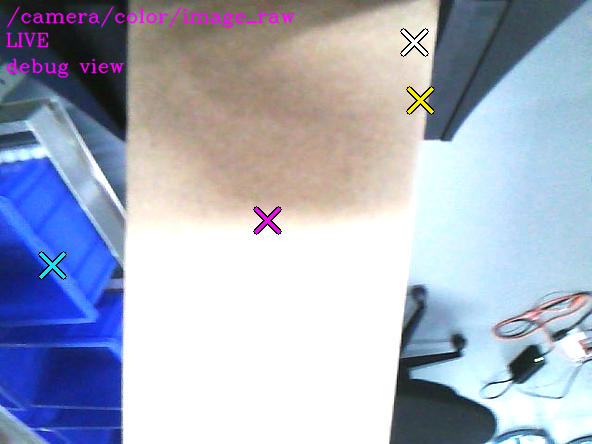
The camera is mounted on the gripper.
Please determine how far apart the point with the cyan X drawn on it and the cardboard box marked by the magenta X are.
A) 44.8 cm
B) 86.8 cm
B

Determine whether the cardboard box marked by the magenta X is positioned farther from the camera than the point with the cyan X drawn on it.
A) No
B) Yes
A

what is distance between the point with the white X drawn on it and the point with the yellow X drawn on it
0.9 cm.

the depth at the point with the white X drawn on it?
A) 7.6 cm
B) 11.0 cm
A

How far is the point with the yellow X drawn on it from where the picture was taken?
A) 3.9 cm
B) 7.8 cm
B

